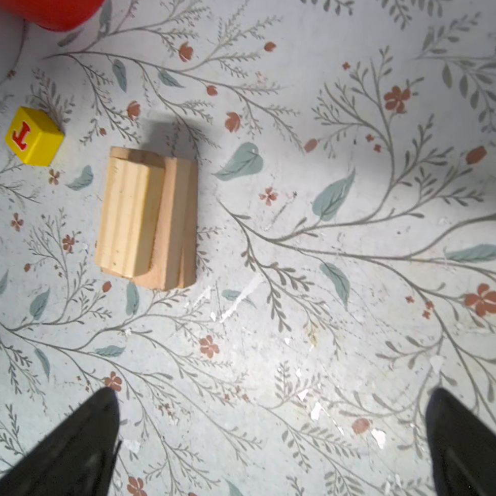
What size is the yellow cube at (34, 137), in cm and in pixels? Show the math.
Physical span ≈ 3.8 cm
Edges: (22, 161), (46, 114)
Span in pixels = √((46 - 22)² + (161 - 114)²) = 53 px
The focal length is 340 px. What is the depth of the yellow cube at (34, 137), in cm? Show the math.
Distance from the camera = focal length · physical span / span in pixels = 340 · 3.8 / 53 = 24.4 cm
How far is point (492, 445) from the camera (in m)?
0.072
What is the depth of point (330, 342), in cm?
19.9
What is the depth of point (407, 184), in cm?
18.3
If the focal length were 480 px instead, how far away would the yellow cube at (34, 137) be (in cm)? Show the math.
Distance from the camera = focal length · physical span / span in pixels = 480 · 3.8 / 53 = 34.4 cm
